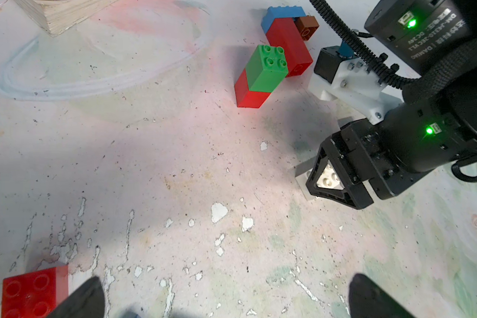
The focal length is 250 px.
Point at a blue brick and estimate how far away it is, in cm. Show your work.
Location: (275, 12)
Edges: (261, 23), (298, 6)
Size in pixels = √((298 - 261)² + (23 - 6)²) = 41 px
Real size ≈ 6.5 cm
Depth = focal length · real size / size in pixels = 250 · 6.5 / 41 = 39.6 cm
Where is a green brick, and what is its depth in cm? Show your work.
Location: (267, 69)
Edges: (265, 91), (269, 46)
Size in pixels = √((269 - 265)² + (91 - 46)²) = 45 px
Real size ≈ 4.9 cm
Depth = focal length · real size / size in pixels = 250 · 4.9 / 45 = 27.2 cm
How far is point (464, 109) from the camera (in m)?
0.160
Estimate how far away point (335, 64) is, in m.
0.226
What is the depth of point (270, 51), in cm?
27.6
